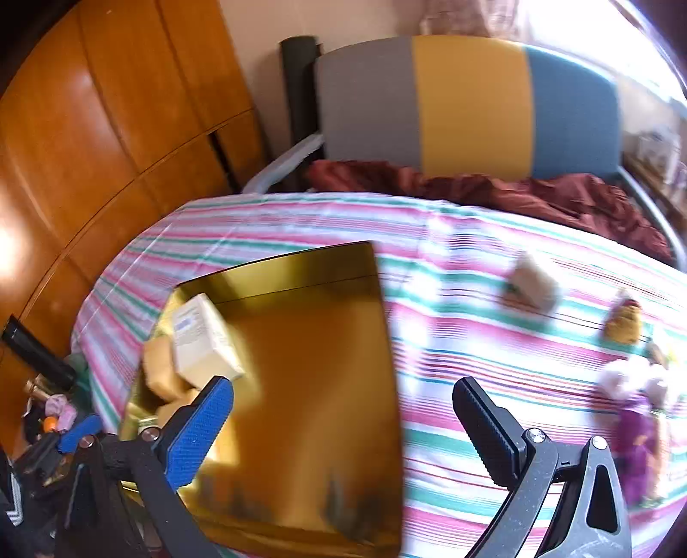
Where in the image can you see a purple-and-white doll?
(635, 412)

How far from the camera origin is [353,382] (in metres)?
0.230

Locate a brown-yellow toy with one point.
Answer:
[622,322]

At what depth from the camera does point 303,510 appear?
0.163m

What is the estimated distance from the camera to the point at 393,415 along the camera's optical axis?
0.660 ft

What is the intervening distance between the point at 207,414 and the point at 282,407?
0.155 m

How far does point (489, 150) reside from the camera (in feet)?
2.119

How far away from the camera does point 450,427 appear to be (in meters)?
0.183

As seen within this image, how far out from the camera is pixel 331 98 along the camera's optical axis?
2.484 ft

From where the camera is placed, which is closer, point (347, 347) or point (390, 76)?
point (347, 347)

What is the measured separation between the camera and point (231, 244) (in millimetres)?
444

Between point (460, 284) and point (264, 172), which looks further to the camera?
point (264, 172)

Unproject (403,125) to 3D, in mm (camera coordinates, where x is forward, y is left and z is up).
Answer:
(726, -204, 583)

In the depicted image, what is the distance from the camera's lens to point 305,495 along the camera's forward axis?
0.171 metres

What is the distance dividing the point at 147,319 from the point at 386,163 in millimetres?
561

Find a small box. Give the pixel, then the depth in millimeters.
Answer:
(532, 283), 218 millimeters

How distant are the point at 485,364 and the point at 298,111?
112.8 cm

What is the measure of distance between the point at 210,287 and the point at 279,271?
10.4 cm

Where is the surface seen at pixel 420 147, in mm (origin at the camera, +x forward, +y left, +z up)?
(755, -262, 514)

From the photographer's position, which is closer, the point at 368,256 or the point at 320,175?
the point at 368,256
